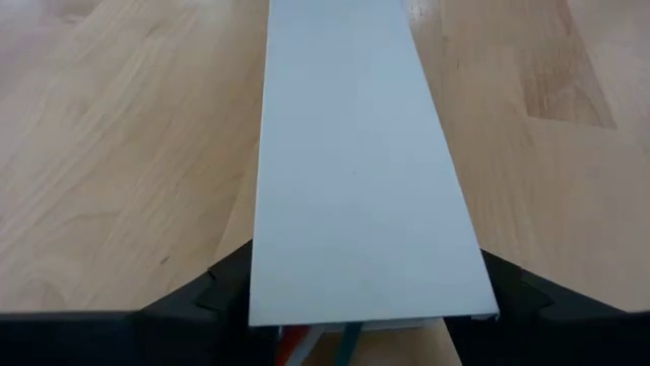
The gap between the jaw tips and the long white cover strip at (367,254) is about 3.5 cm.
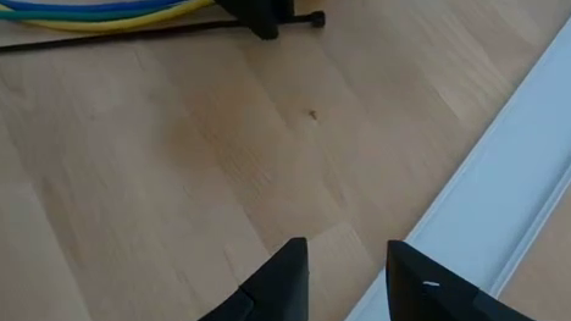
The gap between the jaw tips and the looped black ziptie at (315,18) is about 17.9 cm.
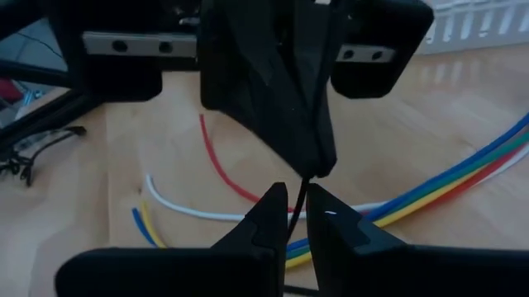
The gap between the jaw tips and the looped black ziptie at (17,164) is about 43.3 cm.
